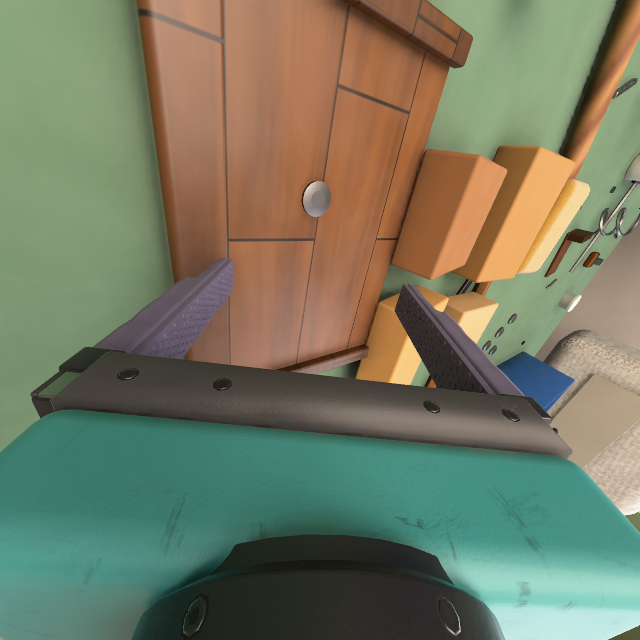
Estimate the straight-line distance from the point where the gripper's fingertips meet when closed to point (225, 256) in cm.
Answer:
7.7

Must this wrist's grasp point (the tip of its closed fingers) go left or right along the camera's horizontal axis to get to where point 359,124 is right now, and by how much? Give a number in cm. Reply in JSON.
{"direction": "right", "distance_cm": 3.4}

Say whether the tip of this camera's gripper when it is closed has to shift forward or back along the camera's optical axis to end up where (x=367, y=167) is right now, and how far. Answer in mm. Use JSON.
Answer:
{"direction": "forward", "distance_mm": 33}

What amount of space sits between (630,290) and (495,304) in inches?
81.34

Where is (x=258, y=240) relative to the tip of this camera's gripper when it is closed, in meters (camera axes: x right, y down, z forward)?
(-0.049, -0.039, 0.012)

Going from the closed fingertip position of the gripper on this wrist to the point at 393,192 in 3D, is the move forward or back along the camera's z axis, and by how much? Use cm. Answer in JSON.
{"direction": "forward", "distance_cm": 6.4}

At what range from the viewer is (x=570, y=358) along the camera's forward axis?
144.9 cm

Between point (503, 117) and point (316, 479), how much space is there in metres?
0.470

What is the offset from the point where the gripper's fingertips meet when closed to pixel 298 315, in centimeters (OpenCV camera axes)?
(-2.2, 2.1, 8.0)

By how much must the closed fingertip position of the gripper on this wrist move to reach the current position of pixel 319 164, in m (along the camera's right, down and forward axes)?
(0.001, -0.099, 0.007)

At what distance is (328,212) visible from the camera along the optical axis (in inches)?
9.50

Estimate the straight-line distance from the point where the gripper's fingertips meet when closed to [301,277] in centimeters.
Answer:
6.0

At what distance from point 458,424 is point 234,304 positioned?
8.08 inches

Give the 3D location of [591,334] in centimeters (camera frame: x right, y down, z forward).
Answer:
(151.6, 8.1, 148.5)

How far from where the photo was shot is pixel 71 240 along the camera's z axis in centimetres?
17.5

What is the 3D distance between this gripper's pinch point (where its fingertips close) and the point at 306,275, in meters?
0.062

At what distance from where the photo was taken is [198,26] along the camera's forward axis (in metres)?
0.141

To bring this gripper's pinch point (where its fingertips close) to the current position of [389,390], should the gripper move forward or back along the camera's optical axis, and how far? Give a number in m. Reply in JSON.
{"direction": "back", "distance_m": 0.128}

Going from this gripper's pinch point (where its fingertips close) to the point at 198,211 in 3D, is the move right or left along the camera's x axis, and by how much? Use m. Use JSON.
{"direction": "left", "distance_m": 0.083}

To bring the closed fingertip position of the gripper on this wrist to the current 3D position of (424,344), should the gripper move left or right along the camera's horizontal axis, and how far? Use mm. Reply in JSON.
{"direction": "right", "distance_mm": 63}
